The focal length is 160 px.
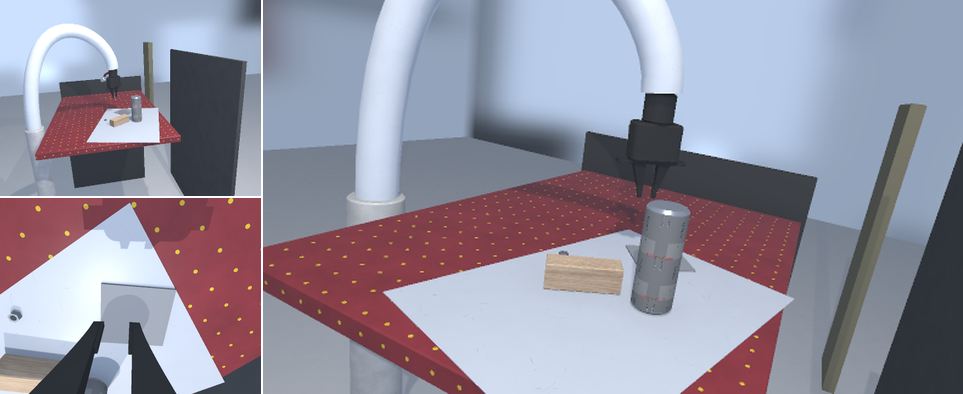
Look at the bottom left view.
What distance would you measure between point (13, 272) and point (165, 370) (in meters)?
0.259

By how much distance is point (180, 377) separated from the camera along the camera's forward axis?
271 mm

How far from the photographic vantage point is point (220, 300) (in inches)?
8.07

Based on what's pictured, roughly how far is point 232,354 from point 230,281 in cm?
12.9

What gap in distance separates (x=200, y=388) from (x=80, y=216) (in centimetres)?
32.7

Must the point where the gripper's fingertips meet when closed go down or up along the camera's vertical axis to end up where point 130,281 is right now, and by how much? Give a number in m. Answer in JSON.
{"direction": "up", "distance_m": 0.037}

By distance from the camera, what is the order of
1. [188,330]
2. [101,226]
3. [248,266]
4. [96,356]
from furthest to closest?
1. [96,356]
2. [188,330]
3. [248,266]
4. [101,226]

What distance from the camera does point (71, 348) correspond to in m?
0.239

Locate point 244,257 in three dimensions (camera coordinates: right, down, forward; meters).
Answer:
(0.130, -0.044, 0.180)

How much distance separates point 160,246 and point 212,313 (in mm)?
116

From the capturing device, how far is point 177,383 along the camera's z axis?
27.9cm

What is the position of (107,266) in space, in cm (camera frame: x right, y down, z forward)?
(-2.6, -3.4, 18.3)

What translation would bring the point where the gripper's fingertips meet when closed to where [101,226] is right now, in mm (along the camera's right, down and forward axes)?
(-20, -92, 52)

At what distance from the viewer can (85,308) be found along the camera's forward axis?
0.208m

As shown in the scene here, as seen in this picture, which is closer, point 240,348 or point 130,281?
point 130,281

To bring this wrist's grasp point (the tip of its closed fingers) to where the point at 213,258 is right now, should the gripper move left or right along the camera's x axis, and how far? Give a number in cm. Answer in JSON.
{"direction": "right", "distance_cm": 10.4}

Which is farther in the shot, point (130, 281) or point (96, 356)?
point (96, 356)

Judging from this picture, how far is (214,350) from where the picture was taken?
0.803ft

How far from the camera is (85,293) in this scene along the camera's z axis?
19.8cm

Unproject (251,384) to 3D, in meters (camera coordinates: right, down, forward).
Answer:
(0.348, 0.253, 0.454)

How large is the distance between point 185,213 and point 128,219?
58 mm

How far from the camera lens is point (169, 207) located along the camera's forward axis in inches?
6.18

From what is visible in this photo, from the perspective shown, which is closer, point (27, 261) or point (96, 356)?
point (27, 261)

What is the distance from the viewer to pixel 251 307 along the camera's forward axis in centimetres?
21.0

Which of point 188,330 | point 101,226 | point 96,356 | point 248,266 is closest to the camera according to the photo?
point 101,226

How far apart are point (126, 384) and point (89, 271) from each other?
210 millimetres

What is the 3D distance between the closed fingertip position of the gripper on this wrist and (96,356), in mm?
159
